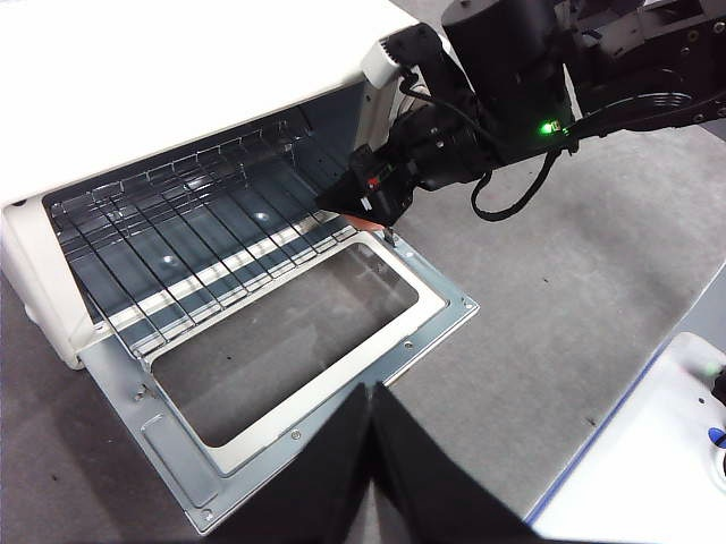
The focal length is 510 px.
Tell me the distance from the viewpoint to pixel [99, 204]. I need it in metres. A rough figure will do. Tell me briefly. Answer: Close to 0.46m.
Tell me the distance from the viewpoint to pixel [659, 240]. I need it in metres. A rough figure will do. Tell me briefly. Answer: Close to 0.65m.
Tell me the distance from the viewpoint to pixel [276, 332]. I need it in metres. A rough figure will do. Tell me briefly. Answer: Close to 0.47m.
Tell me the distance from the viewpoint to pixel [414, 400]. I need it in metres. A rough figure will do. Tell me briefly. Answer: Close to 0.45m.
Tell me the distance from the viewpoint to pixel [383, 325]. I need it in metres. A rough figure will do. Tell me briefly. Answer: Close to 0.49m.
